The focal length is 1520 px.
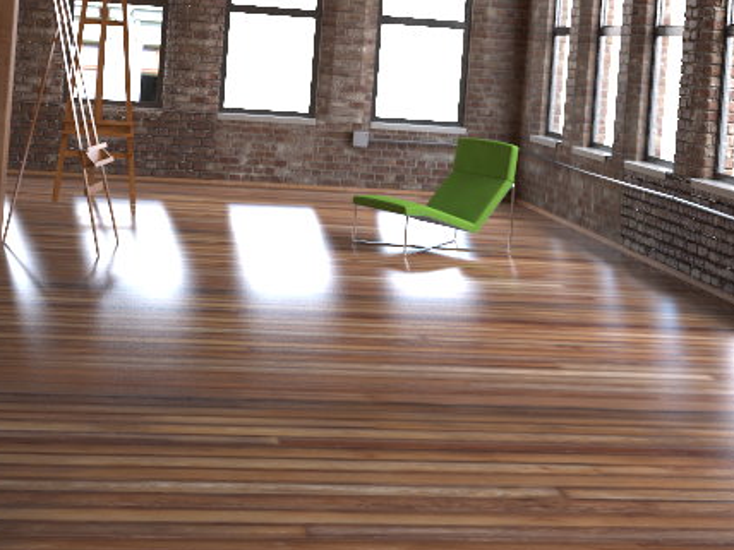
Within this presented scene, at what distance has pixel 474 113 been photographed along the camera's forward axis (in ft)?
49.1

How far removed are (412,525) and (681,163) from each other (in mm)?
6254

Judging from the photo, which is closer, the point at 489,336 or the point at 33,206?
the point at 489,336

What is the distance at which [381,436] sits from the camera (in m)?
5.67

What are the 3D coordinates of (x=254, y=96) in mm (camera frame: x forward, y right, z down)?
(14757, -1094, -1730)

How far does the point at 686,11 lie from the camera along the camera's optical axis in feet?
33.9

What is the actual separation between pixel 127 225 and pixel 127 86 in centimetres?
183

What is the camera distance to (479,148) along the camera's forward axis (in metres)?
11.1

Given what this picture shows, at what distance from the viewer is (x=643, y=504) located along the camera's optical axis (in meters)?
5.02

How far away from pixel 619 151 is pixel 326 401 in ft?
20.3

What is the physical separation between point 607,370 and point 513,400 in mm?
875

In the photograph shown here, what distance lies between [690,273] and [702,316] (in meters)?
1.39

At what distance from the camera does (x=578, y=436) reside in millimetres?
5855

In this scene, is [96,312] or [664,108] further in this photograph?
[664,108]

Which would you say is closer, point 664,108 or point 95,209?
point 664,108

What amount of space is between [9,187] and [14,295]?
17.5ft

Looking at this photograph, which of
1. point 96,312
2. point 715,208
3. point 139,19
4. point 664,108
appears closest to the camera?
point 96,312

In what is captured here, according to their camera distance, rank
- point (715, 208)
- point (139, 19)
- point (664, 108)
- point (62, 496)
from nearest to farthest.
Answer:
point (62, 496), point (715, 208), point (664, 108), point (139, 19)

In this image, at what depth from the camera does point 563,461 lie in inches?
216

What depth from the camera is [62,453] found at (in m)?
5.20

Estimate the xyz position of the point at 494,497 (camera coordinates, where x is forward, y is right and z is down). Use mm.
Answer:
(4996, 412, 706)

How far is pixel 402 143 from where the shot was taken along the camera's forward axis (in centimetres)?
1487

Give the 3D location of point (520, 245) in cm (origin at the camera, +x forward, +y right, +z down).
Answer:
(1150, 116, -22)
